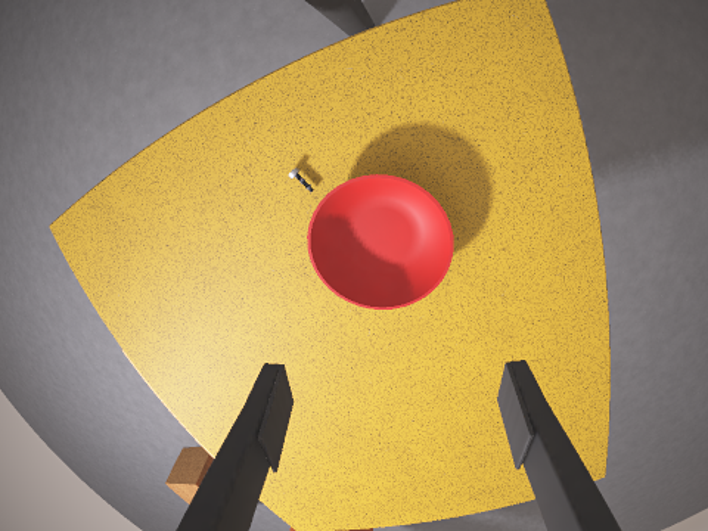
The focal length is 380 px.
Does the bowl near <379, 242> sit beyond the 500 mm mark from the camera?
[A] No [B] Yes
A
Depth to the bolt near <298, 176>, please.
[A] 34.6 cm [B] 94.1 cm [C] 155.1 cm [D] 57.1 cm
A
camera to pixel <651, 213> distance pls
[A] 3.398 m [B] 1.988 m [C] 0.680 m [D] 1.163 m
D
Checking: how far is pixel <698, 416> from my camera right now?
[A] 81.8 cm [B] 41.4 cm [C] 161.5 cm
C
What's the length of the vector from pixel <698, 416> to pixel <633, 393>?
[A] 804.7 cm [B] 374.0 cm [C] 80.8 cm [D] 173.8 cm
C
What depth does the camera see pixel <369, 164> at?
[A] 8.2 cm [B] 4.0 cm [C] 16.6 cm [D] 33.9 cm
D
